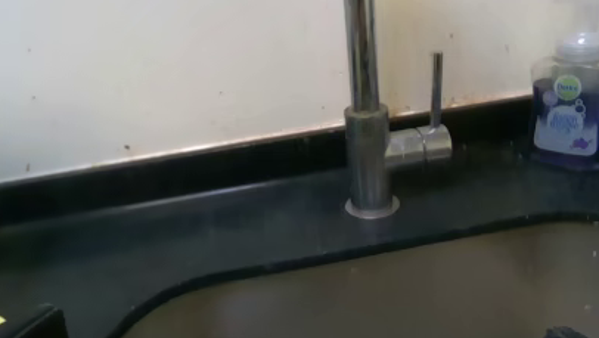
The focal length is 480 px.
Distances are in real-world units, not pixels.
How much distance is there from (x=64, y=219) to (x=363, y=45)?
0.35 meters

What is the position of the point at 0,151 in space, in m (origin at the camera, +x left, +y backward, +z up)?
(0.298, -0.481, 0.018)

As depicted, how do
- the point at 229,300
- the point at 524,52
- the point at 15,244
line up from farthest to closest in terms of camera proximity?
the point at 524,52 → the point at 15,244 → the point at 229,300

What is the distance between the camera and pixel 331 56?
0.49 m

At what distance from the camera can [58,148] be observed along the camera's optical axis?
0.49m

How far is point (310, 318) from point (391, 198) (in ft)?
0.43

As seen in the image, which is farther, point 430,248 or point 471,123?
point 471,123

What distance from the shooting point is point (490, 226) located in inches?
16.24

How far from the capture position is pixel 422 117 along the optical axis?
0.52 m

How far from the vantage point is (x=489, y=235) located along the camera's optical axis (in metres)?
0.41

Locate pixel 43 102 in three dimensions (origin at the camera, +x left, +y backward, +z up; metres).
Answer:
(0.249, -0.470, 0.065)

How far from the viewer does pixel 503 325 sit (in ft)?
1.50

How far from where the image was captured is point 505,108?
527mm

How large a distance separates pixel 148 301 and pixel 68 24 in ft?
0.88

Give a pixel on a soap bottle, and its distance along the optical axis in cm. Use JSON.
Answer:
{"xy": [577, 102], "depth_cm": 45.7}

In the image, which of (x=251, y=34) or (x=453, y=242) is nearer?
(x=453, y=242)

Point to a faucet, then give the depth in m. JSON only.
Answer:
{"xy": [359, 65], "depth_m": 0.397}

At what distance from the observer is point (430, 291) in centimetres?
42.9

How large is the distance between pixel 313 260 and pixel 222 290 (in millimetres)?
78
